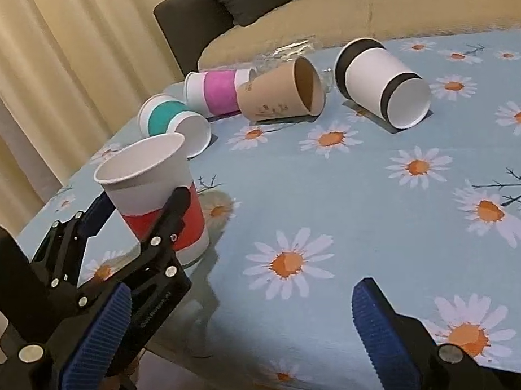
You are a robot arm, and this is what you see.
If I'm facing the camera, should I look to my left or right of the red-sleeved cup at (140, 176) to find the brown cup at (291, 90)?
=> Left
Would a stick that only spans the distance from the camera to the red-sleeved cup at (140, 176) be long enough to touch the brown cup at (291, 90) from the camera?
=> No
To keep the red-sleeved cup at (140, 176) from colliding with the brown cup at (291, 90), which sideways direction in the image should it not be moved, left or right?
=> Right
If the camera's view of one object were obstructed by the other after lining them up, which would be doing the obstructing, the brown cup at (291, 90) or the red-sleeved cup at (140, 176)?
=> The red-sleeved cup
